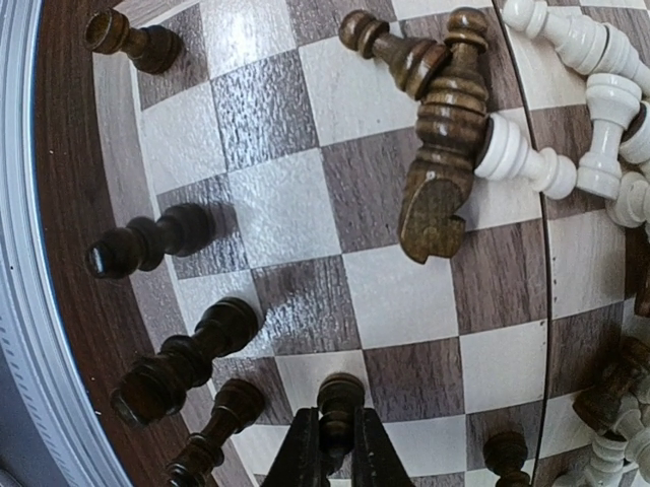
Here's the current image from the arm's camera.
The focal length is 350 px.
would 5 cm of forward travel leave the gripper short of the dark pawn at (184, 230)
no
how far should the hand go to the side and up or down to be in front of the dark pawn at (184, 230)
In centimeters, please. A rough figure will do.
left: 4, then up: 5
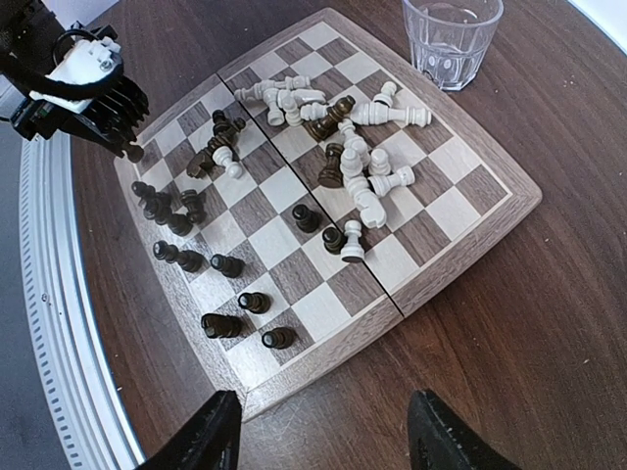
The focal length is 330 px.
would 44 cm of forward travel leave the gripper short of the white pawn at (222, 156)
no
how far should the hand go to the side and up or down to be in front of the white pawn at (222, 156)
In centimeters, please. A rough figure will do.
left: 8, then up: 4
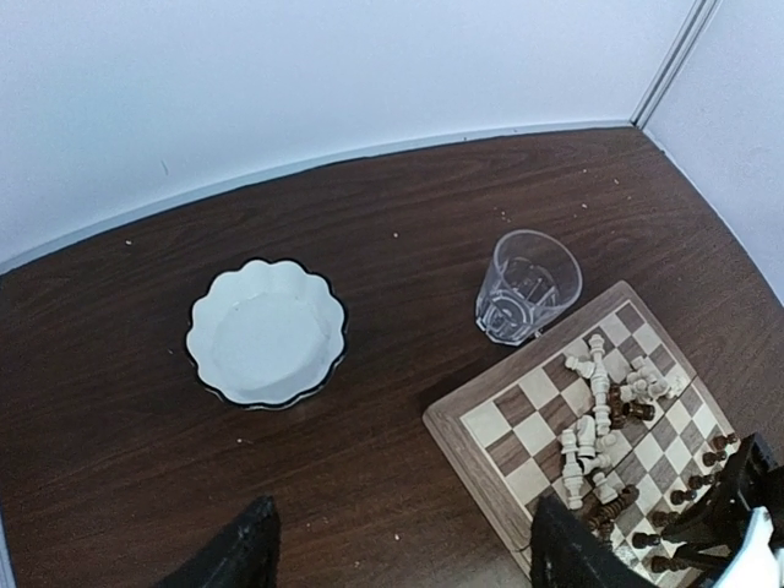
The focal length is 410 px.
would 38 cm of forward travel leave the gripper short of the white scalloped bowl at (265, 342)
no
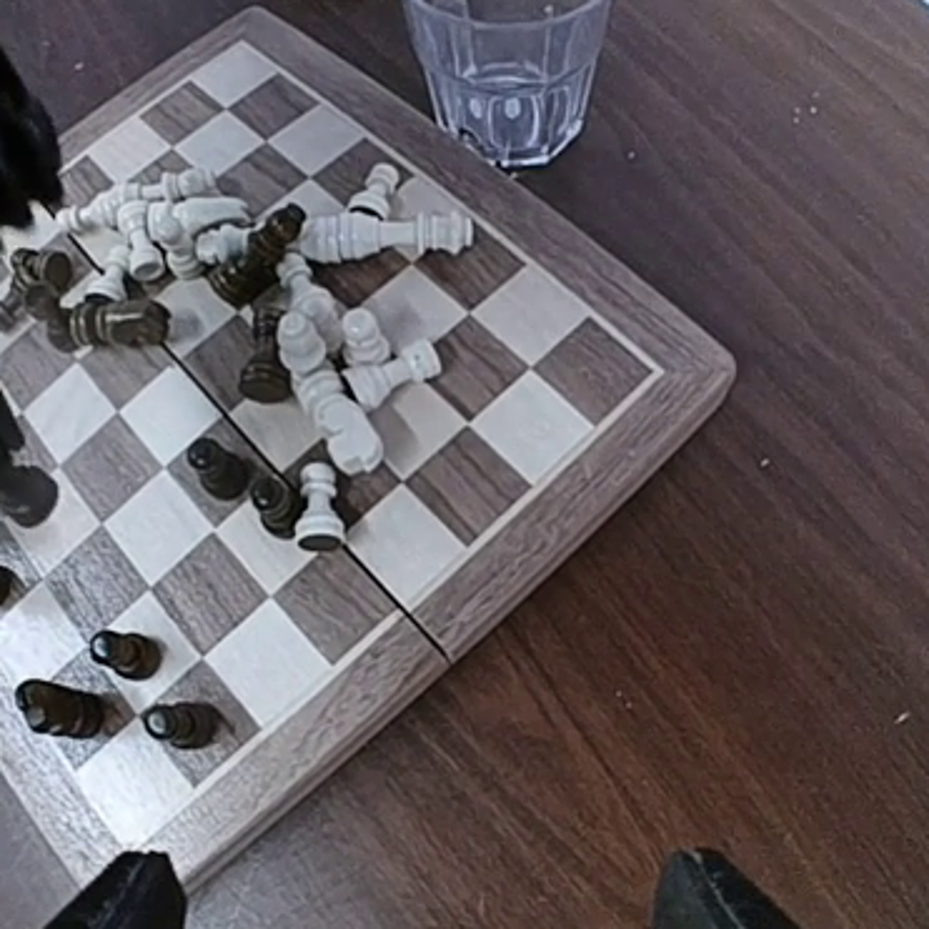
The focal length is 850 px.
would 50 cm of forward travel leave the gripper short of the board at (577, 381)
no
